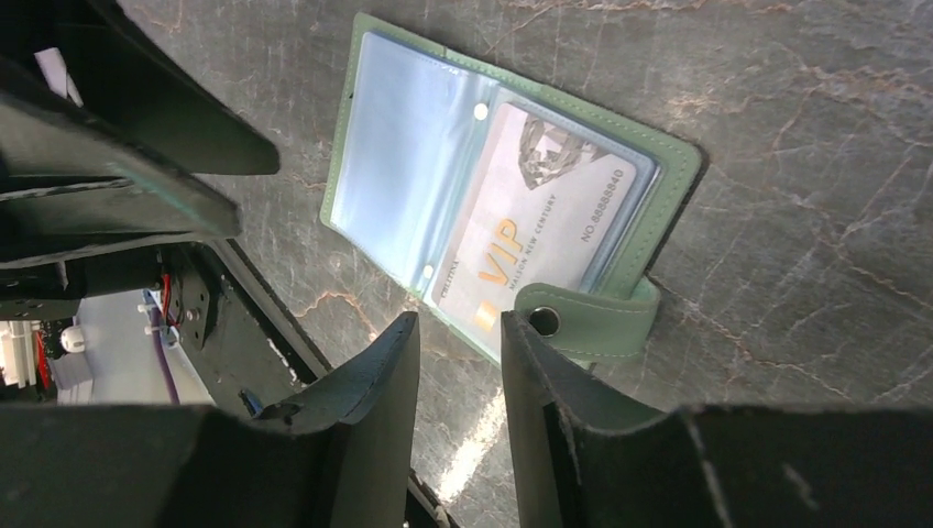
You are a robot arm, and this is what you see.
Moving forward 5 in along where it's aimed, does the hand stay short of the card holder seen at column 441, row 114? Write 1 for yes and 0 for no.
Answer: 0
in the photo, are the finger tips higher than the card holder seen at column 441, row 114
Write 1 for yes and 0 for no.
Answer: 0
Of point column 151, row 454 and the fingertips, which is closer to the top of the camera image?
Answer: the fingertips
